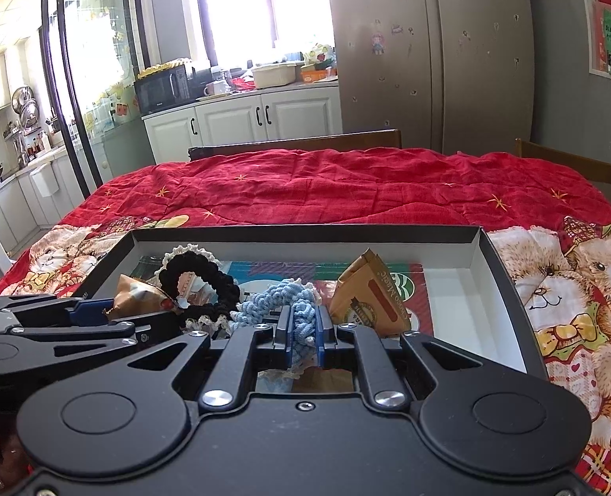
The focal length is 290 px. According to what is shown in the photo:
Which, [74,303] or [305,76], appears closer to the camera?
[74,303]

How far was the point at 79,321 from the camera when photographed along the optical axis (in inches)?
5.82

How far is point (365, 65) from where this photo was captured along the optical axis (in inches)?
39.95

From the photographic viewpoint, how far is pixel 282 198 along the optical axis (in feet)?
1.156

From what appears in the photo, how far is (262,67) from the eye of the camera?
58.35 inches

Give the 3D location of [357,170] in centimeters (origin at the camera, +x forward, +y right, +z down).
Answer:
(39.6, 7.3, -10.8)

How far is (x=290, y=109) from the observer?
1.519 metres

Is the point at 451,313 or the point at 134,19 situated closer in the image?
the point at 451,313

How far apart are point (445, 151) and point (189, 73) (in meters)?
1.549

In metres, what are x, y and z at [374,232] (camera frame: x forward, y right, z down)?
(0.218, 0.052, -0.012)

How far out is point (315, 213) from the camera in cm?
31.4

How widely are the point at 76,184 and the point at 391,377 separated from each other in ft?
8.877

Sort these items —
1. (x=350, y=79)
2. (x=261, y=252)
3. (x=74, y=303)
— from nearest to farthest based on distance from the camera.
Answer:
(x=74, y=303) < (x=261, y=252) < (x=350, y=79)

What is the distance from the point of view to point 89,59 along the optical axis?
4.053ft

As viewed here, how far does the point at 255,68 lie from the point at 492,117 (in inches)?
51.92

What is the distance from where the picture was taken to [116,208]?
1.351ft

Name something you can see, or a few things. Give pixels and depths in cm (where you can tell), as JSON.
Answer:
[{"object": "box floor", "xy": [410, 285], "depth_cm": 20.3}, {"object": "black scrunchie", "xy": [204, 277], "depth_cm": 20.6}, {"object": "blue knitted scrunchie", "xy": [275, 299]}, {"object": "shallow black box", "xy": [307, 232], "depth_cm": 22.8}, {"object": "red bear-print quilt", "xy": [346, 183], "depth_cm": 35.8}]

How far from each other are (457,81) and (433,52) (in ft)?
0.522
